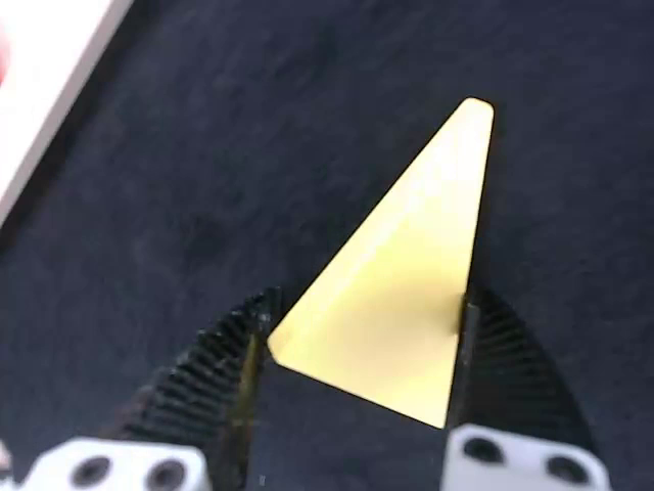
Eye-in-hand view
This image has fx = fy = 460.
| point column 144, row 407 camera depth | 87 millimeters |
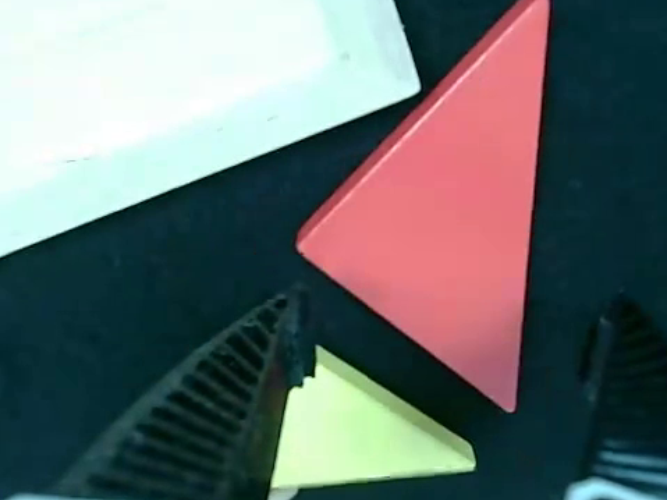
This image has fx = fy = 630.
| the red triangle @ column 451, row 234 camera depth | 141 millimeters |
